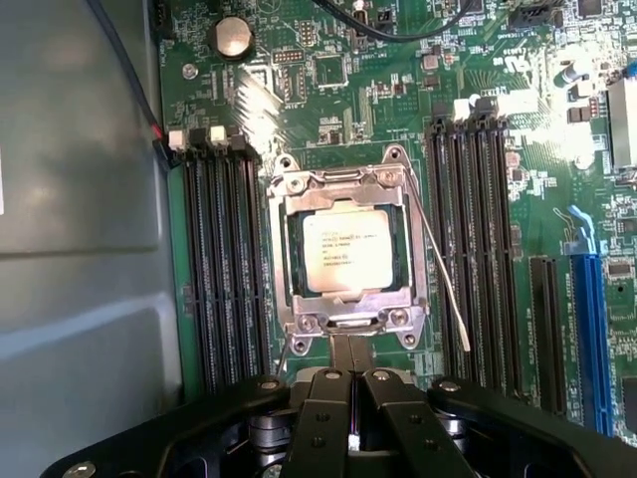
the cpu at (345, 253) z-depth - 7.5 in.
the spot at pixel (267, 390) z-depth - 4.0 in.
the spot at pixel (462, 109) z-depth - 7.0 in.
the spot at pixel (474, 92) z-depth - 7.7 in.
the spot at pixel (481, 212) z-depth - 7.6 in.
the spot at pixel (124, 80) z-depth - 6.9 in.
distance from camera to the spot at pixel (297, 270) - 7.7 in.
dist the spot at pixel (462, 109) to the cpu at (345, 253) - 3.4 in.
